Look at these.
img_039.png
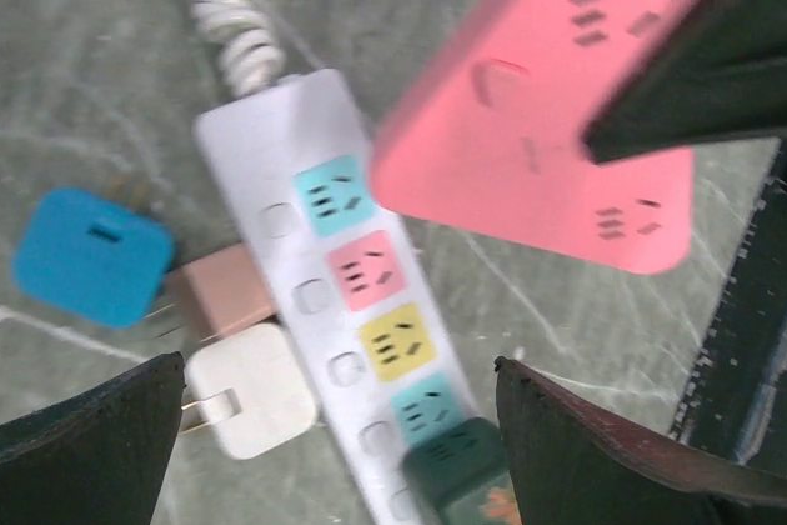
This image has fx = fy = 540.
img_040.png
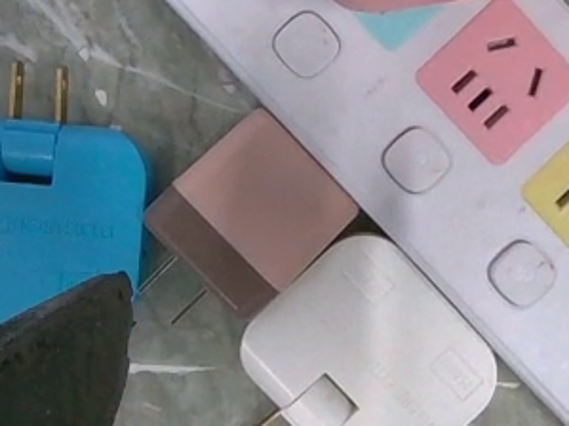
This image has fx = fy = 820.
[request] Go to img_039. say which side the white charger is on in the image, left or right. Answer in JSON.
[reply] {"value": "left"}
